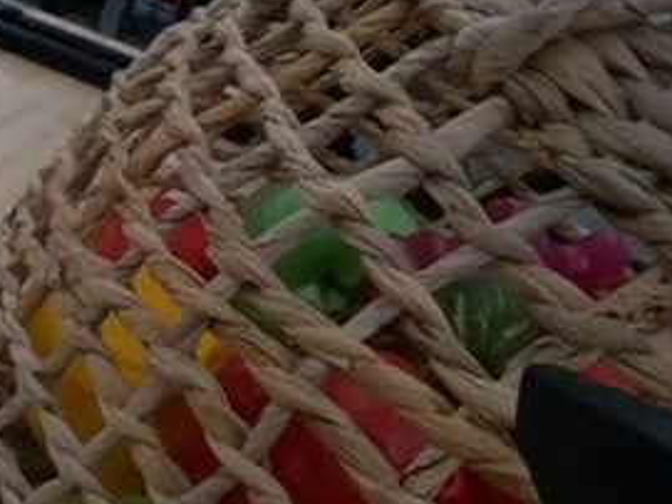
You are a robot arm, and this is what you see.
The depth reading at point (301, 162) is 159 millimeters.
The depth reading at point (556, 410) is 104 millimeters.
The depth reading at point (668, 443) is 87 millimeters.
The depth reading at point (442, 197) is 158 millimeters.
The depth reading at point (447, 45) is 166 millimeters.
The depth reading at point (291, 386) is 147 millimeters.
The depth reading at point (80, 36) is 755 millimeters.
